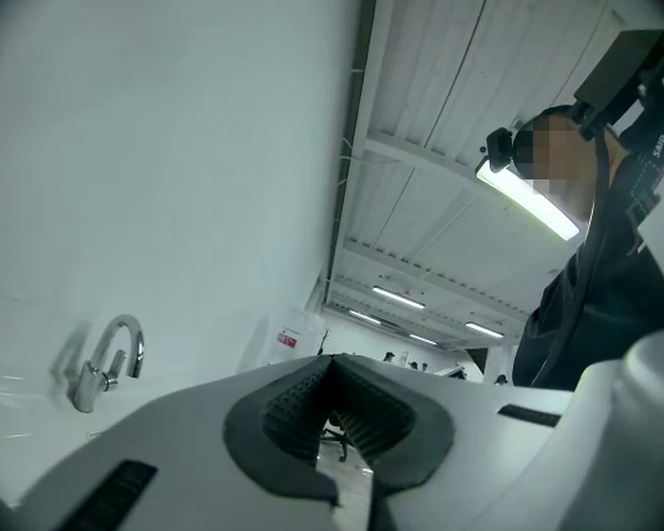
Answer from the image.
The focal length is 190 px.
[INFO] measured depth of the surface at (455, 124): 115 centimetres
[INFO] measured depth of the surface at (199, 257): 53 centimetres
[INFO] measured depth of the surface at (384, 324): 637 centimetres
[INFO] measured depth of the surface at (297, 187): 108 centimetres
[INFO] measured depth of the surface at (208, 126): 36 centimetres
[INFO] measured depth of the surface at (464, 166): 139 centimetres
[INFO] depth reading for the surface at (410, 156): 139 centimetres
